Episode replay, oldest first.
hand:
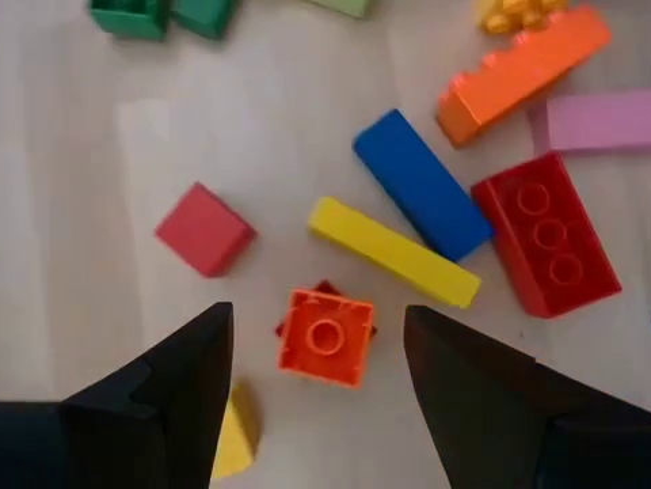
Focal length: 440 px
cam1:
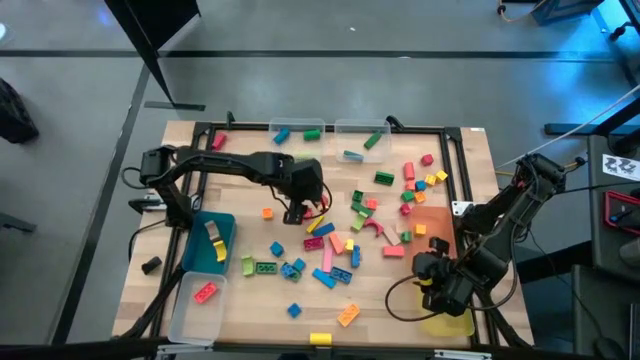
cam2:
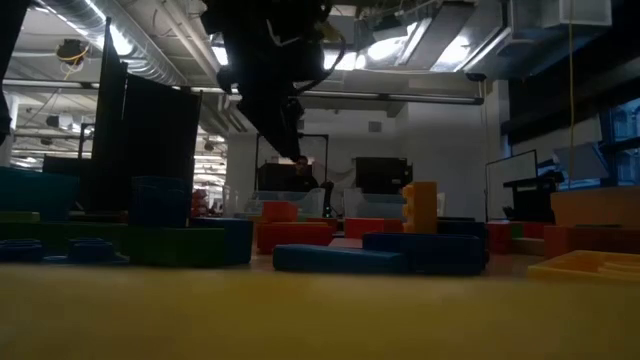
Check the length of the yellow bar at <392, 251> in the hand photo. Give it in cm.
7.5 cm

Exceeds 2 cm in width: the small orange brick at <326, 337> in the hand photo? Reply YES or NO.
YES

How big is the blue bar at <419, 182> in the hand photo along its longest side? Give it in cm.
7.2 cm

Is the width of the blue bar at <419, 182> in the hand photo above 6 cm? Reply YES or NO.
NO

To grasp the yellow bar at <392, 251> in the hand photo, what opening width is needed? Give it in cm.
1.5 cm

